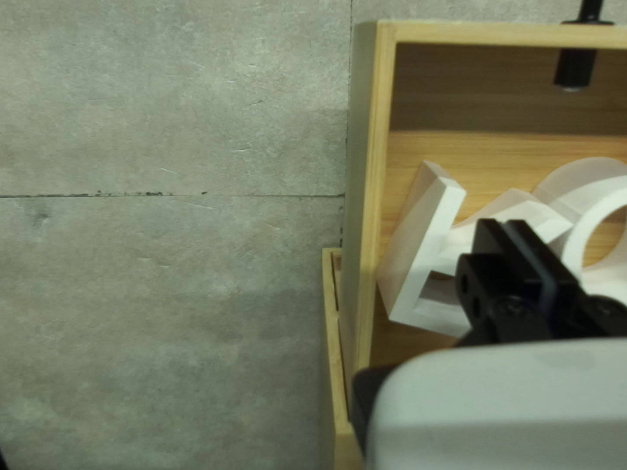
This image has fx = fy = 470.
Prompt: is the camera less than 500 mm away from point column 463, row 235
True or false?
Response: True.

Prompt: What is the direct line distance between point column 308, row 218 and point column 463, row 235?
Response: 138 mm.

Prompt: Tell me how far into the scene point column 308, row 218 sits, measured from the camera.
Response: 322 mm.

